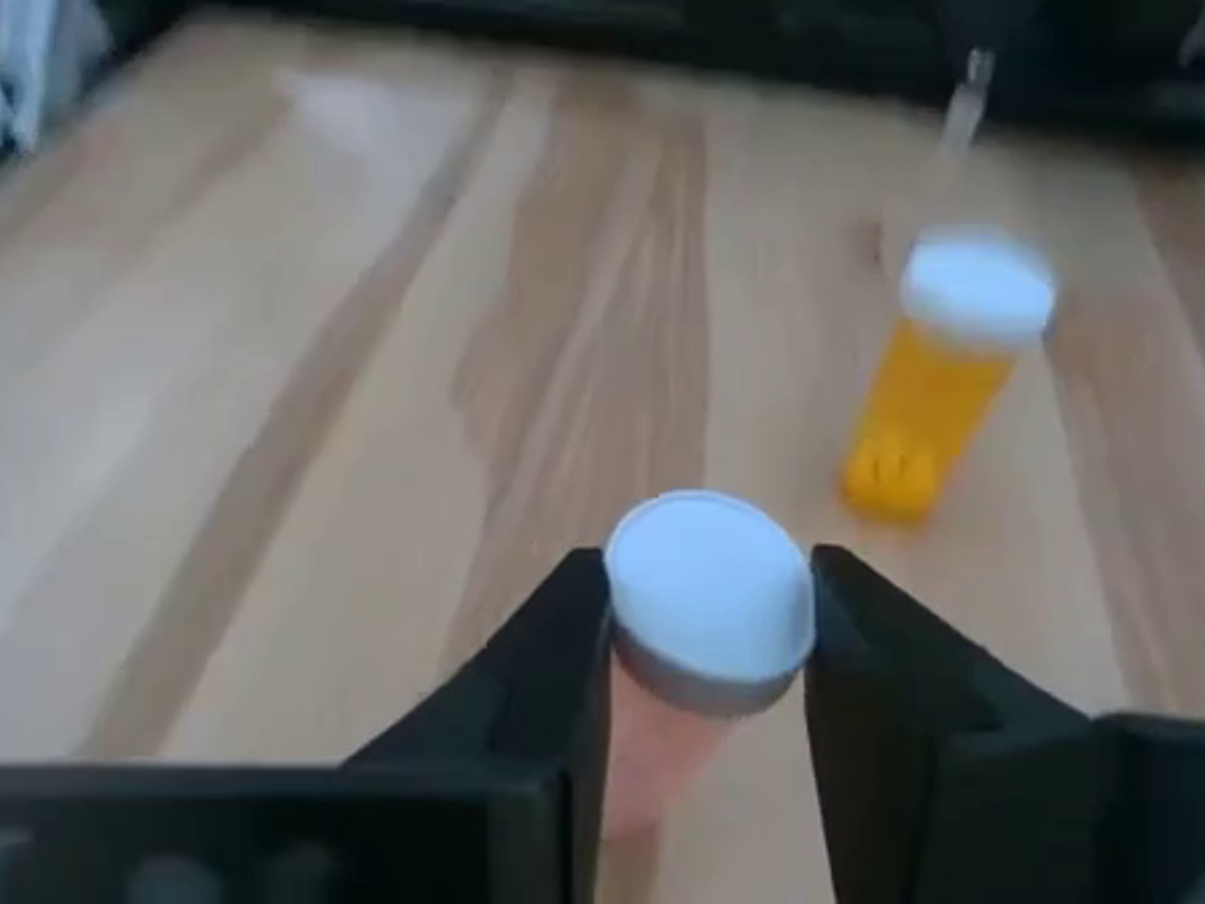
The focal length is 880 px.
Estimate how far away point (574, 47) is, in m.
0.344
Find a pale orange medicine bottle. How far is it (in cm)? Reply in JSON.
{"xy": [708, 569], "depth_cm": 10.1}
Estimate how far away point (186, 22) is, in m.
0.354
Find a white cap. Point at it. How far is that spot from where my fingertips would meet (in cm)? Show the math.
Where the fingertips would meet: at (661, 576), depth: about 10.9 cm
White cap: at (977, 278), depth: about 16.0 cm
Forward = object depth - fingertip depth = 16.0 - 10.9 = 5.1 cm
Right of the fingertips: about 6.3 cm
Down from the fingertips: about -4.6 cm
Straight-line distance = sqrt(forward^2 + right^2 + down^2) = sqrt(5.1^2 + 6.3^2 + (-4.6)^2) = 9.3 cm
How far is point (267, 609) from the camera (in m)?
0.175
